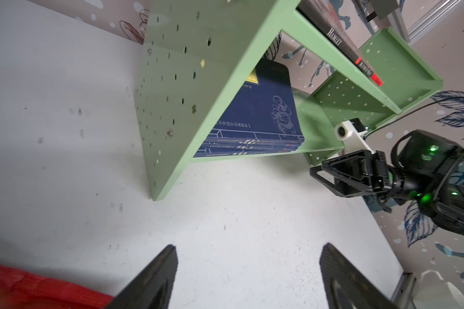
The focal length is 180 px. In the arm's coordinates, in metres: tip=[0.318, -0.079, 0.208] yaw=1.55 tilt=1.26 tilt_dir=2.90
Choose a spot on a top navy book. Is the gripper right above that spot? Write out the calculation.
Top navy book: pixel (260, 117)
Going straight down, the gripper lands at: (157, 290)
Error right in the picture: about 0.042 m
Error up in the picture: about 0.167 m
Picture right, in the arm's axes = (cos(yaw), sin(yaw)) = (cos(1.55), sin(1.55)) = (0.021, 1.000)
Picture up, in the arm's axes = (-sin(yaw), cos(yaw)) = (-1.000, 0.021)
Move = error right * picture right + error up * picture up = 0.042 * (0.021, 1.000) + 0.167 * (-1.000, 0.021) = (-0.166, 0.046) m
Goal = tip + move = (0.318, -0.079) + (-0.166, 0.046) = (0.152, -0.033) m
Distance to move = sqrt((-0.166)^2 + 0.046^2) = 0.172 m
Lined up (within 0.02 m)? 0.172 >= 0.02, so no
